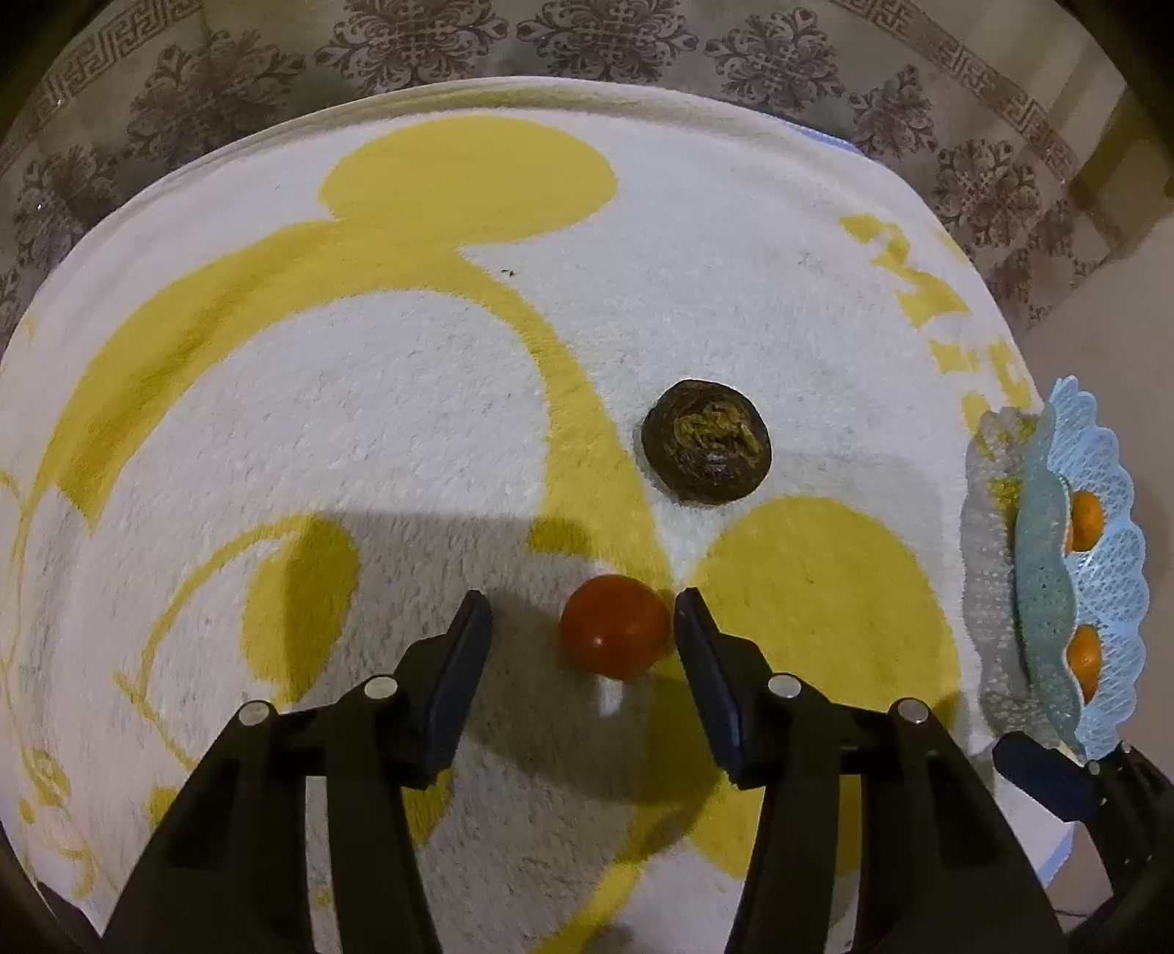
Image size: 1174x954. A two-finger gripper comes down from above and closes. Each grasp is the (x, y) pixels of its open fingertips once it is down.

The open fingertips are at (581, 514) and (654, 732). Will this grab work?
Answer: Yes

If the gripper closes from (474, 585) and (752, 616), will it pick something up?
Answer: Yes

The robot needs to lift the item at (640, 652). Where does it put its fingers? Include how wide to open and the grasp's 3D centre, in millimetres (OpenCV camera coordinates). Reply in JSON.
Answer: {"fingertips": [[605, 714], [631, 543]], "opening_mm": 49, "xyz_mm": [10, 40, 121]}

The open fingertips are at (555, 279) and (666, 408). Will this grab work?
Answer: No

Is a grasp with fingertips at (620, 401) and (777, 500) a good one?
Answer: Yes

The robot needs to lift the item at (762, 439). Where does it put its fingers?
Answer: [[633, 377], [768, 520]]

